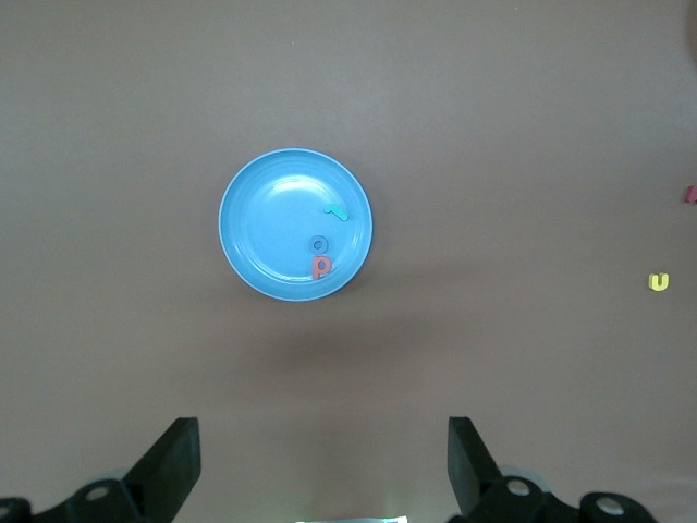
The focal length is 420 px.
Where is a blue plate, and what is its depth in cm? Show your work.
Pixel: (296, 218)
Edges: (219, 224), (371, 224)
Apparent size = 371 − 219 = 152 px
Actual size ≈ 19.6 cm
Depth = focal length × actual size ÷ apparent size = 420 × 19.6 ÷ 152 = 54.2 cm
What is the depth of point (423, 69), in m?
0.536
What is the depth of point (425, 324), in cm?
59.8
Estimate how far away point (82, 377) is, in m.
0.599
